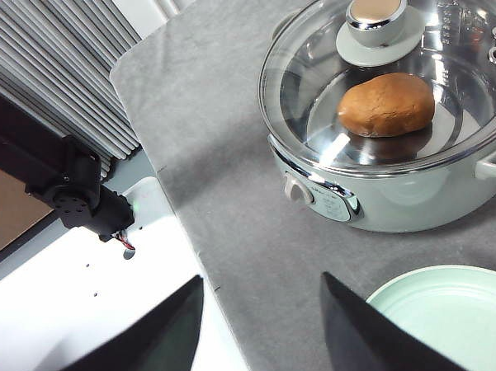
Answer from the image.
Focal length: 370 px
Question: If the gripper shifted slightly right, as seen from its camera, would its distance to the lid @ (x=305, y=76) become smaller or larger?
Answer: Smaller.

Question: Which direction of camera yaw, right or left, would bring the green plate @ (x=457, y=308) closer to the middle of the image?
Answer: Right.

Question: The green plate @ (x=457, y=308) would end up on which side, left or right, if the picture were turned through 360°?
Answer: Right.

